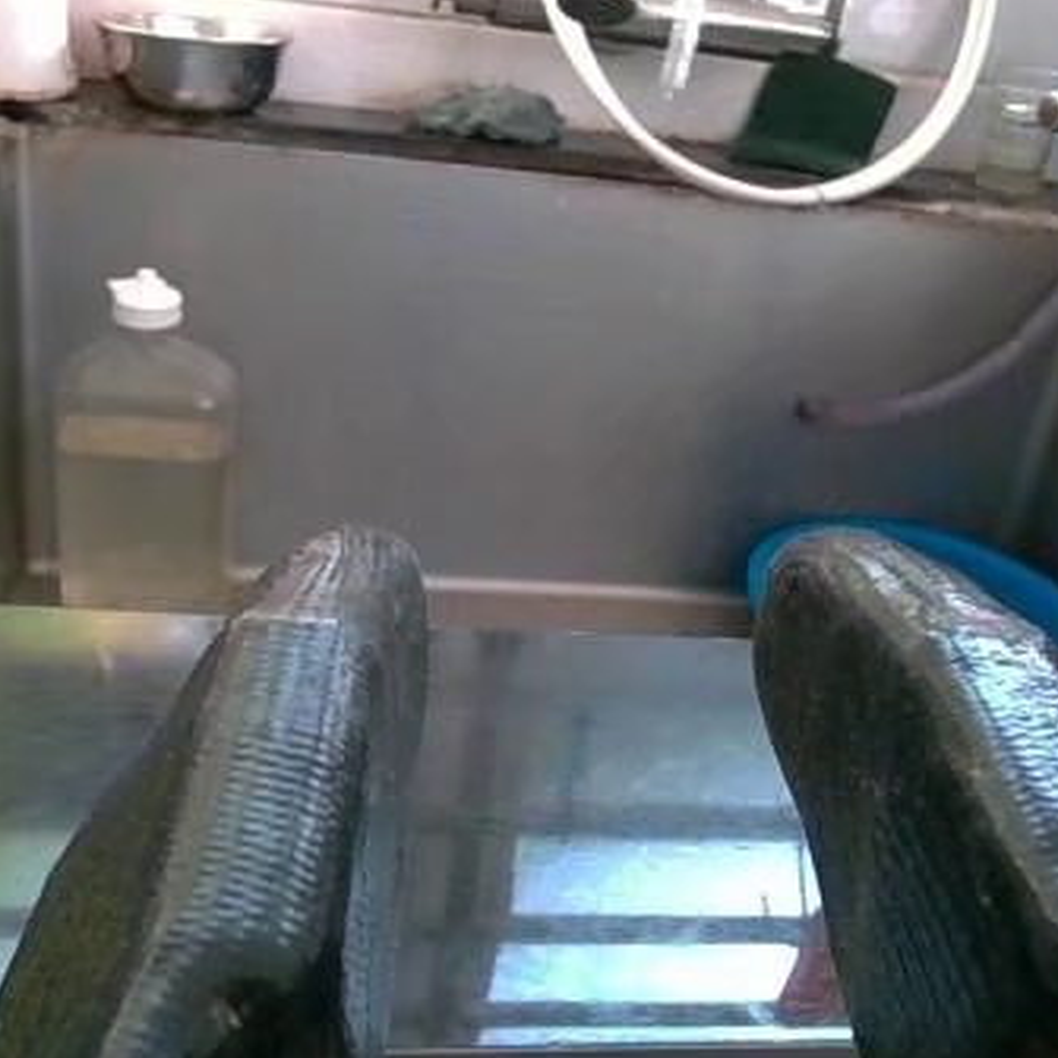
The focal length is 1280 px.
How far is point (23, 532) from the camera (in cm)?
57.9
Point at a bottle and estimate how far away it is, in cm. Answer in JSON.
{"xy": [150, 399], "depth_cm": 54.1}
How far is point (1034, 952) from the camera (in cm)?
5.8
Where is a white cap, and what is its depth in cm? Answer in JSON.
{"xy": [140, 301], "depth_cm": 52.2}
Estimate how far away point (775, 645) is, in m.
0.101
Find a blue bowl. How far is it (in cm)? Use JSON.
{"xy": [1005, 570], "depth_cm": 62.6}
